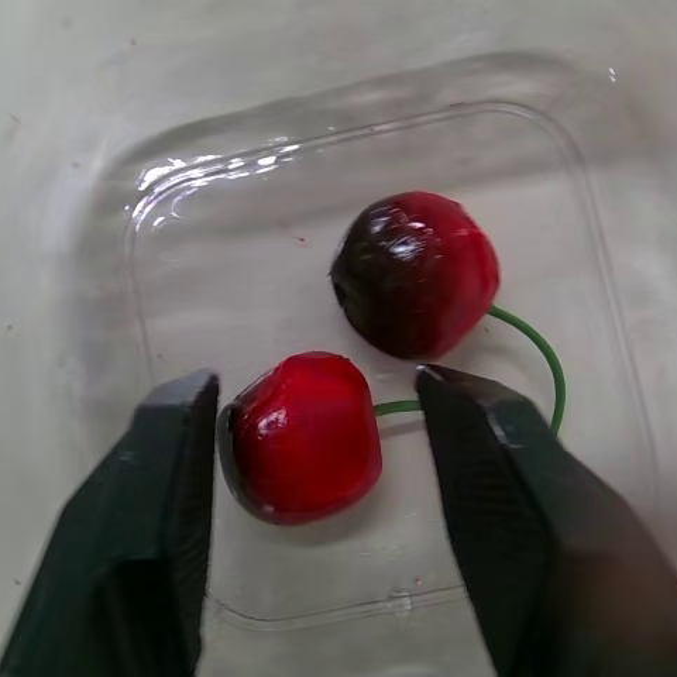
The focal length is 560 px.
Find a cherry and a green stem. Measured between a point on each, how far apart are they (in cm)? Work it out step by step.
Cherry: pixel (415, 268), depth ≈ 10.5 cm
Green stem: pixel (402, 405), depth ≈ 11.9 cm
Difference across the image ≈ 2.8 cm
Depth difference = 11.9 - 10.5 = 1.4 cm
Straight-line distance = √(difference across the image² + depth difference²) = √(2.8² + 1.4²) = 3.1 cm
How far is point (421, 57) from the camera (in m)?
0.120
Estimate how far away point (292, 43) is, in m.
0.123
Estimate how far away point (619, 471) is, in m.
0.115
